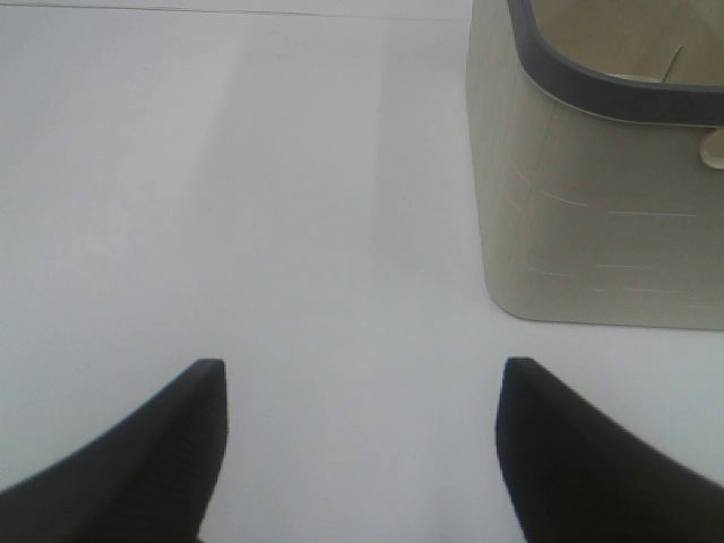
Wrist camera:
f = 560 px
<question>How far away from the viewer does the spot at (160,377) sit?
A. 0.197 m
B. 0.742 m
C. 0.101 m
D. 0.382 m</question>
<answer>D</answer>
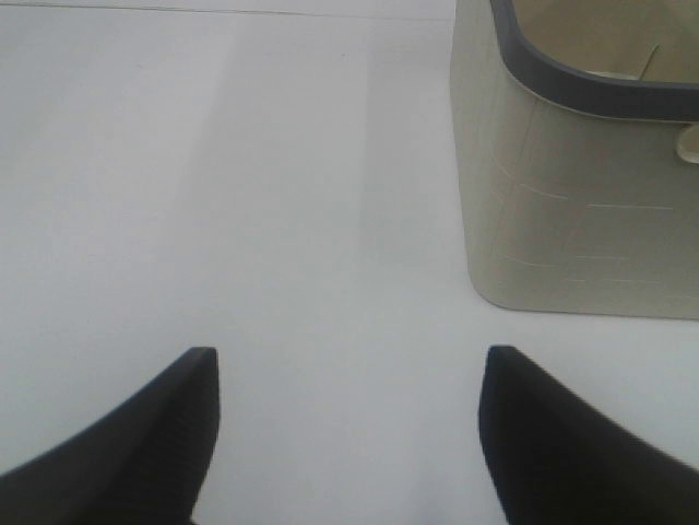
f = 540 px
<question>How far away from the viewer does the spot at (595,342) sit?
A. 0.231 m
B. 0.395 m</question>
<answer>B</answer>
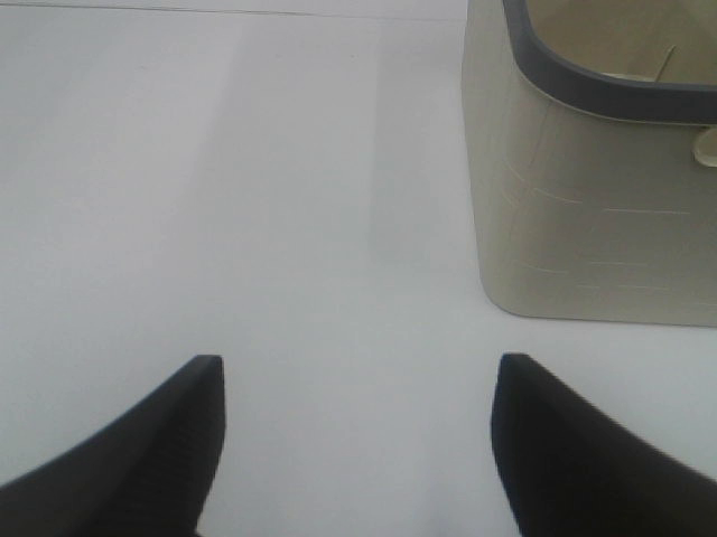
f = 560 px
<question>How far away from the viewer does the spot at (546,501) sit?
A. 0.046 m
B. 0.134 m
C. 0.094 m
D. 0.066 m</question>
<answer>C</answer>
